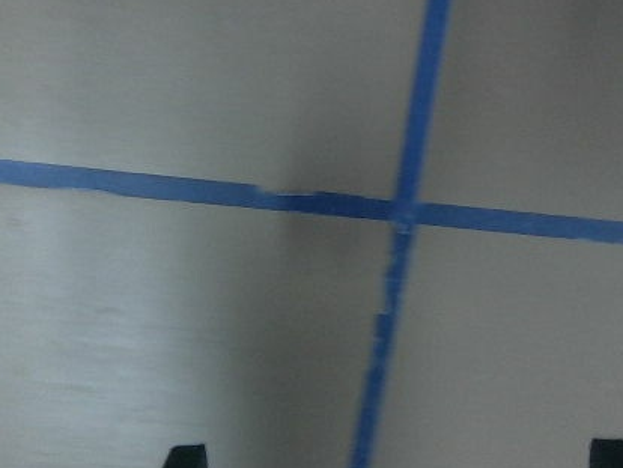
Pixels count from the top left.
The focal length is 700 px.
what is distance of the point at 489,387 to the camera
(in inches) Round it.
12 in

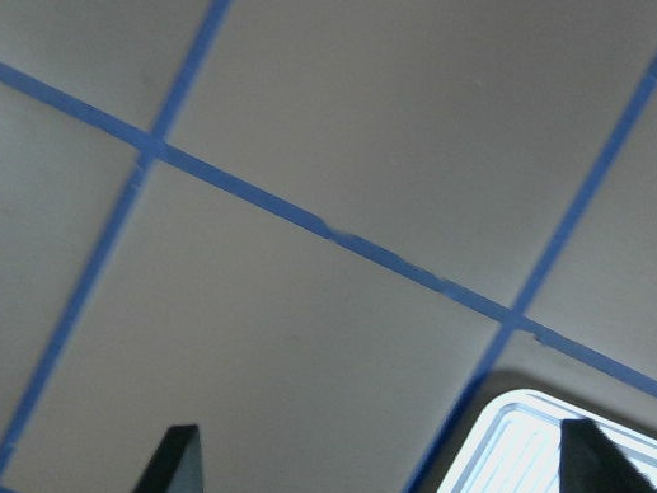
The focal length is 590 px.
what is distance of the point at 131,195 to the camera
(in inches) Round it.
13 in

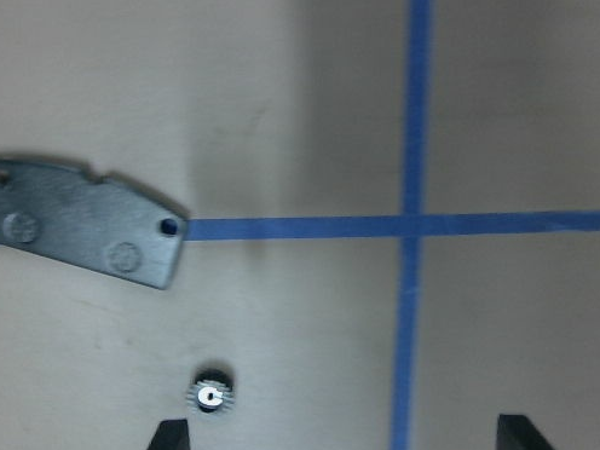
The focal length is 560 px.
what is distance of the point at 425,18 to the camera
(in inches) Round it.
10 in

